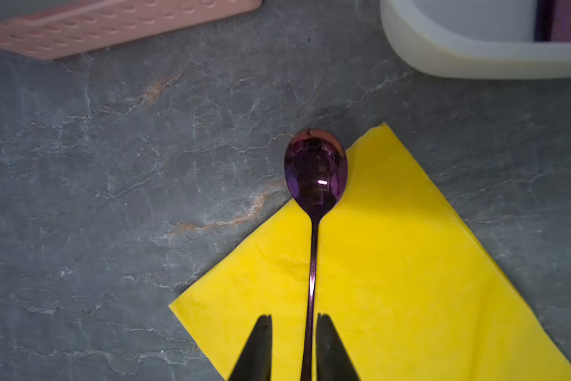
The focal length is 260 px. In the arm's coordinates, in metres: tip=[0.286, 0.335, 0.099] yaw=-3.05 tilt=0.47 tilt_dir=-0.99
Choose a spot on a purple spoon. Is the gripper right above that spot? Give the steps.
Purple spoon: at (315, 170)
Where the gripper would land: (319, 254)
Error right in the picture ≈ 0.000 m
Error up in the picture ≈ 0.053 m
Picture right, in the arm's axes = (cos(yaw), sin(yaw)) = (cos(-3.05), sin(-3.05)) = (-0.996, -0.091)
Picture up, in the arm's axes = (-sin(yaw), cos(yaw)) = (0.091, -0.996)
Move = error right × picture right + error up × picture up = 0.000 × (-0.996, -0.091) + 0.053 × (0.091, -0.996) = (0.005, -0.053) m
Target = tip + move = (0.286, 0.335) + (0.005, -0.053) = (0.291, 0.282) m
Distance to move = √(0.005² + (-0.053)²) = 0.053 m
Lined up (within 0.02 m)? 0.053 ≥ 0.02, so no
